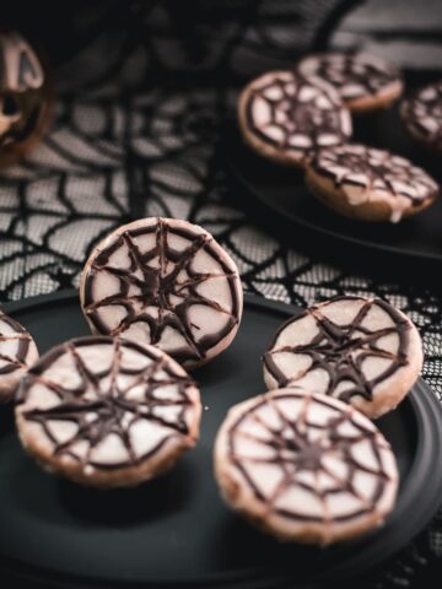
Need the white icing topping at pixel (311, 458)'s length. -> 52 millimeters
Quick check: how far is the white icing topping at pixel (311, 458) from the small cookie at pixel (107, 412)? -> 61 millimeters
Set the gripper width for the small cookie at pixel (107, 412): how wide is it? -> 53 millimeters
